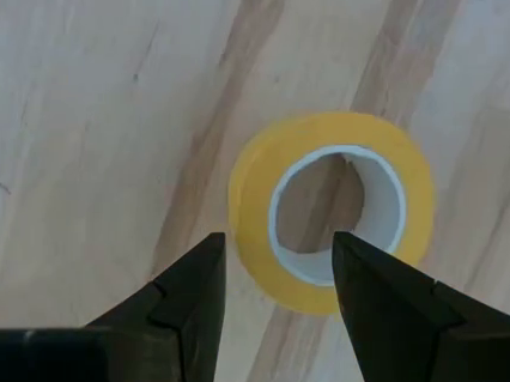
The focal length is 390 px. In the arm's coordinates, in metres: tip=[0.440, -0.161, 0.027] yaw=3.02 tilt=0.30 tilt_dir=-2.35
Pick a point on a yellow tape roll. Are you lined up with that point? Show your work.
Yellow tape roll: pixel (292, 274)
Where the gripper would land: (274, 242)
Offset right in the picture ≈ 0.005 m
Offset up in the picture ≈ -0.010 m
Picture right, in the arm's axes = (cos(yaw), sin(yaw)) = (cos(3.02), sin(3.02)) = (-0.993, 0.121)
Picture up, in the arm's axes = (-sin(yaw), cos(yaw)) = (-0.121, -0.993)
Move = offset right * picture right + offset up * picture up = 0.005 * (-0.993, 0.121) + (-0.010) * (-0.121, -0.993) = (-0.004, 0.011) m
Target = tip + move = (0.440, -0.161) + (-0.004, 0.011) = (0.436, -0.150) m
Length of the move = sqrt((-0.004)^2 + 0.011^2) = 0.012 m
Lined up (within 0.02 m)? 0.012 < 0.02, so yes
